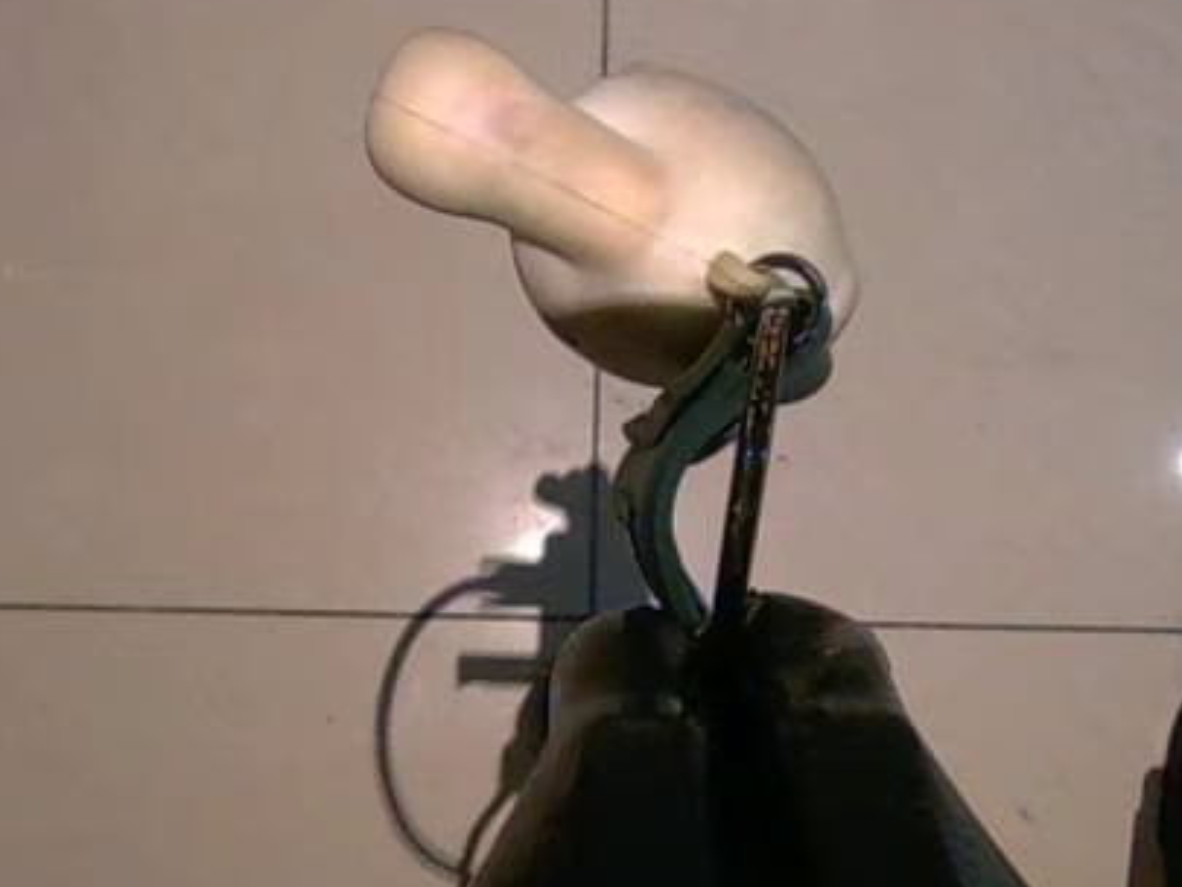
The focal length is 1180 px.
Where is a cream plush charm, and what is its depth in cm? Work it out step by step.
Location: (623, 185)
Endpoints: (525, 293), (712, 84)
Size in pixels = sqrt((712 - 525)**2 + (293 - 84)**2) = 280 px
Real size ~ 2.8 cm
Depth = focal length * real size / size in pixels = 1180 * 2.8 / 280 = 11.8 cm
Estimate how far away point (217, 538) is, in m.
0.613
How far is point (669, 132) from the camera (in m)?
0.111
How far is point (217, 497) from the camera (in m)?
0.612
